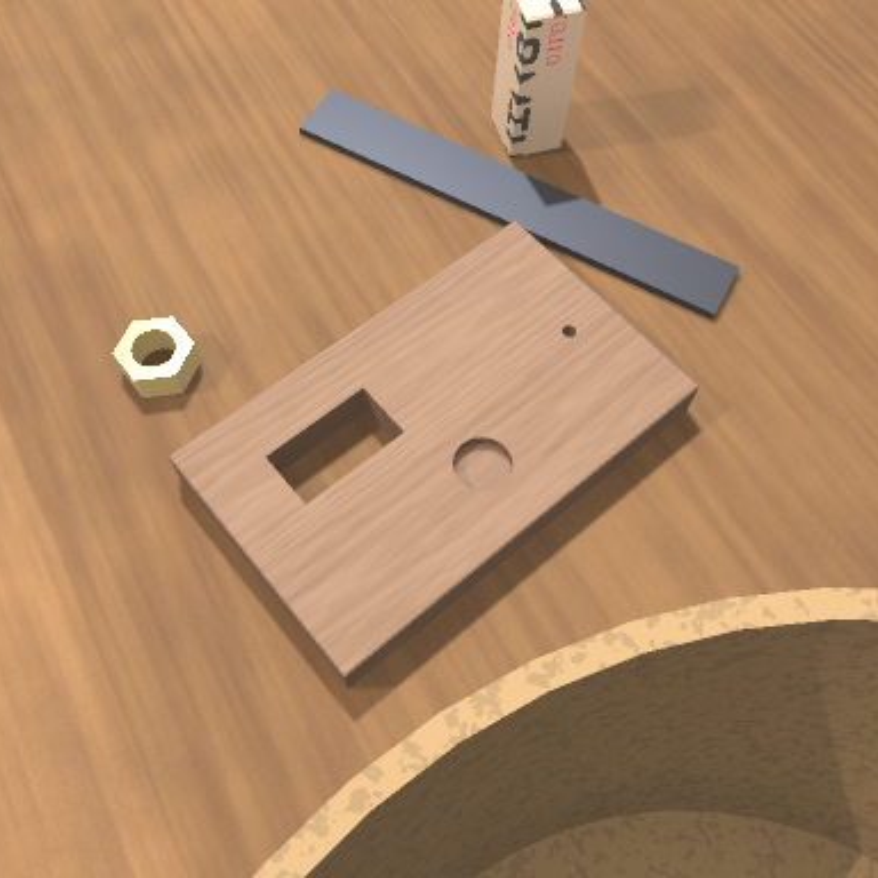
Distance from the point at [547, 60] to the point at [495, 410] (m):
0.11 m
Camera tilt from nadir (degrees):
27 degrees
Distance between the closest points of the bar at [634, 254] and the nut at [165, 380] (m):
0.08 m
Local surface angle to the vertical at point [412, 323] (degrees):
90 degrees
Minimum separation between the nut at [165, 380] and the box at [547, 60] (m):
0.12 m
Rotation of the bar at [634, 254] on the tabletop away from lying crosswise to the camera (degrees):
29 degrees
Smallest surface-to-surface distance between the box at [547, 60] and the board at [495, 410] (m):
0.04 m
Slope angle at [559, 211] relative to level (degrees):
0 degrees
